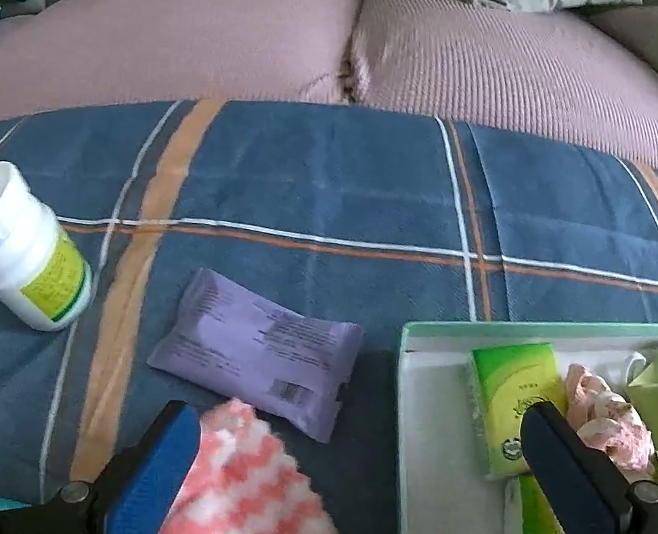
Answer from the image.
(1) Estimate the true distance between the white bottle located at (18, 246) and the pink-and-white zigzag cloth located at (231, 530). Use metres.
Solution: Roughly 0.168 meters.
(2) What's the straight distance from the purple wipes packet located at (258, 354) over to pixel (215, 416)? Use metres.
Solution: Roughly 0.040 meters.
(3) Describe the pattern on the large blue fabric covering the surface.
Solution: It has crossing white and orange-brown stripes on a blue background.
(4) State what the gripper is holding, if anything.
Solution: Nothing, its jaws are open
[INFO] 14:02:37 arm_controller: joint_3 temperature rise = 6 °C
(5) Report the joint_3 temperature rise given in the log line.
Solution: 6 °C
(6) Between the purple wipes packet located at (258, 354) and pixel (654, 200), what's closest to the camera?
Solution: The purple wipes packet located at (258, 354).
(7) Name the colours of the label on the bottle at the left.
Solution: Yellow-green and dark green
